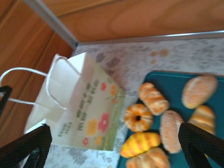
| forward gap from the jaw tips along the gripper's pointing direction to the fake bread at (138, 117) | 0.266 m |
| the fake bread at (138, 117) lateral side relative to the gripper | Right |
